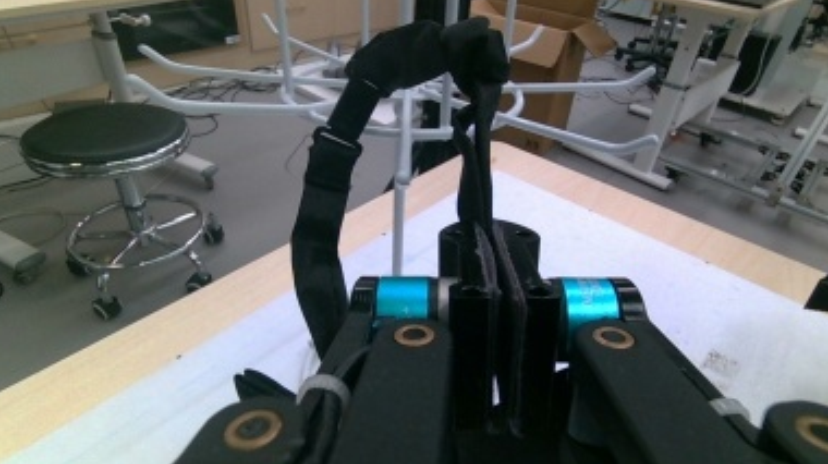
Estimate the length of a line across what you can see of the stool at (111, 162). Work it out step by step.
Real span ≈ 40.9 cm
Edge pixels: (92, 106), (146, 265)
Span in pixels = √((146 − 92)² + (265 − 106)²) = 168 px
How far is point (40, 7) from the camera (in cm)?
98.9
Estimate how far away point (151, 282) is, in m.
1.232
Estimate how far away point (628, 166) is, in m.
2.050
